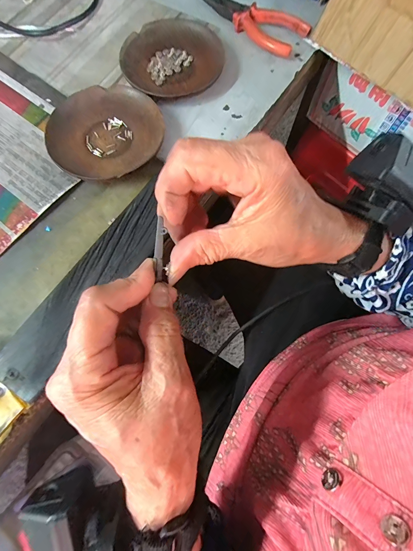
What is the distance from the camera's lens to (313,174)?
0.517m

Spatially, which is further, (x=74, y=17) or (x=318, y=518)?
(x=74, y=17)

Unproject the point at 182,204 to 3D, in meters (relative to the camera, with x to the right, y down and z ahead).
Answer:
(-0.013, -0.038, 0.146)

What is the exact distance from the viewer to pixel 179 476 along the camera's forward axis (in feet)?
0.435

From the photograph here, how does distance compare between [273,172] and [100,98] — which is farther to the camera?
[100,98]

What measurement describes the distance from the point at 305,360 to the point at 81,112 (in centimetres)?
34.2

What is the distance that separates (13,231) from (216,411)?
0.313 metres

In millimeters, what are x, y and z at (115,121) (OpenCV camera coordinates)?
(-96, -161, 287)

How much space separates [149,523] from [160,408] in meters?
0.060

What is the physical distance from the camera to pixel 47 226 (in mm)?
259

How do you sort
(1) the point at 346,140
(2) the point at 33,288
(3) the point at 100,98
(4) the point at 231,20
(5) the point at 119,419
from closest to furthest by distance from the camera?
(5) the point at 119,419 → (2) the point at 33,288 → (3) the point at 100,98 → (4) the point at 231,20 → (1) the point at 346,140

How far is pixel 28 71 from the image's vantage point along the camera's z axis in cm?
31.9

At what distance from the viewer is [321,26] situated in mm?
306

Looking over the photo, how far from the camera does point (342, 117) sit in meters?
0.407

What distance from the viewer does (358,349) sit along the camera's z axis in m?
0.232

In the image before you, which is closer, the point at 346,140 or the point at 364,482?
the point at 364,482

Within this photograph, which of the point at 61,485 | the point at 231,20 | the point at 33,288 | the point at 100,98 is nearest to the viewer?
the point at 61,485

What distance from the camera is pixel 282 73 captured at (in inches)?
12.35

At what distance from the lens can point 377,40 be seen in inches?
11.13

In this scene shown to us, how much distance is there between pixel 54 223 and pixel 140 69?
0.201 m

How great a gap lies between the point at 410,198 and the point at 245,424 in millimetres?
240

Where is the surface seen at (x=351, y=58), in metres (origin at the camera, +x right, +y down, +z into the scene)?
(0.160, -0.239, 0.302)

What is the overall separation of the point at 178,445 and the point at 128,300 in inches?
2.92
